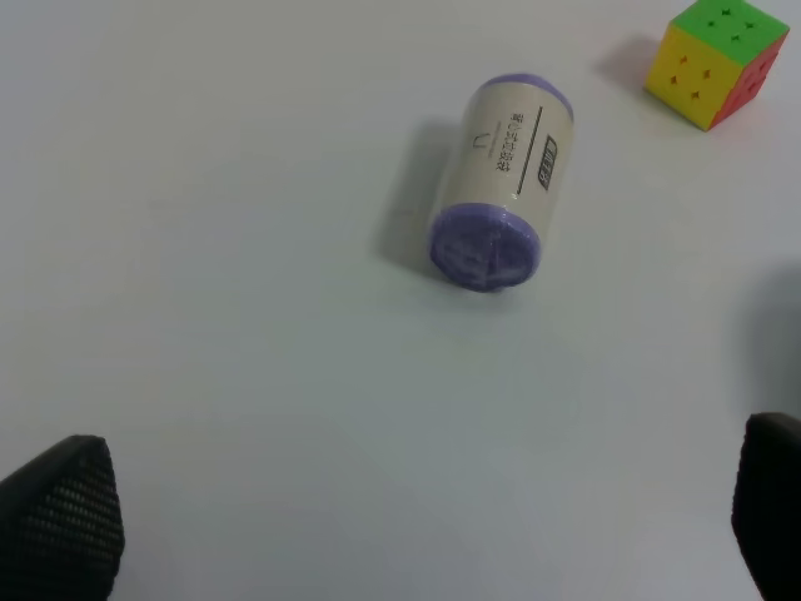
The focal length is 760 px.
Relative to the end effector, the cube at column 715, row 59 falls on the right.
